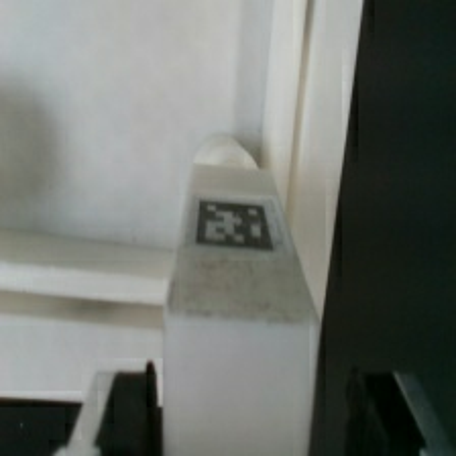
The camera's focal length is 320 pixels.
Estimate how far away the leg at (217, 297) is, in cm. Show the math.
True size: about 3.0 cm
Edge pixels: (167, 297), (310, 297)
Size in pixels = 310 - 167 = 143 px
Distance from the camera = focal length * true size / size in pixels = 320 * 3.0 / 143 = 6.7 cm
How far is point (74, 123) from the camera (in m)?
0.143
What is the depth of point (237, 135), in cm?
15.8
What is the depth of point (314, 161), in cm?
14.1
